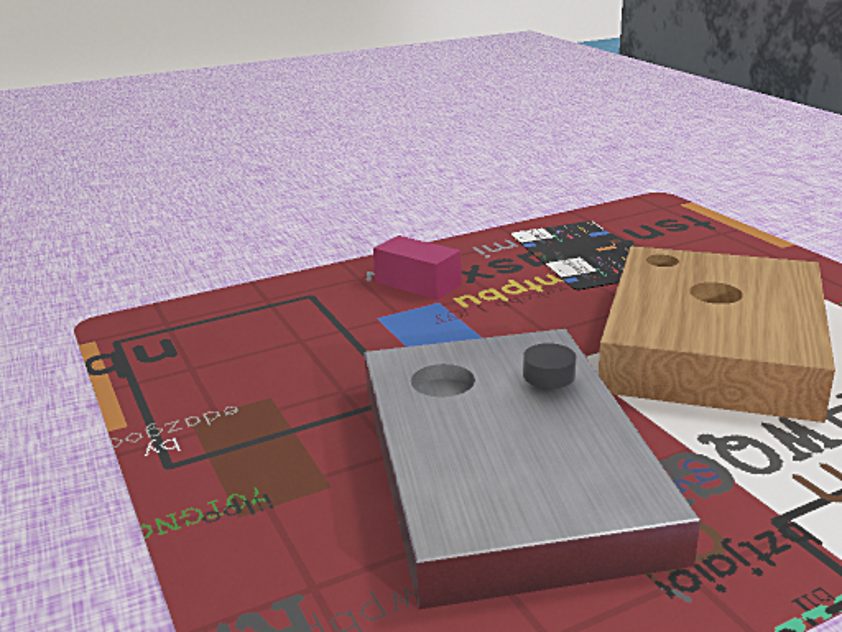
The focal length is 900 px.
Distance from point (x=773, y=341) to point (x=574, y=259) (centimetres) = 16
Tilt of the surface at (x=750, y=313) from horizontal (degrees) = 0
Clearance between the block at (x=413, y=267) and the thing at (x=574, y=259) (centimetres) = 5
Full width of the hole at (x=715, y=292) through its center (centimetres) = 2
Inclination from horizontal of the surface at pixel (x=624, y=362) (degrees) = 90
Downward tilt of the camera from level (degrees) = 27
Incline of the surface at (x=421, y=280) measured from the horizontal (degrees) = 90
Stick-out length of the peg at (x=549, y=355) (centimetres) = 1
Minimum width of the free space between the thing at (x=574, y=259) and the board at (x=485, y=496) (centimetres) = 8
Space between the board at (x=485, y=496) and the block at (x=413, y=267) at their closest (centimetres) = 8
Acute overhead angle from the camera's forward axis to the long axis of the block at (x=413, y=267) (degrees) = 52
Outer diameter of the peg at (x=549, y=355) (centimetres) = 2
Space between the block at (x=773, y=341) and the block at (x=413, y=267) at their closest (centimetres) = 8
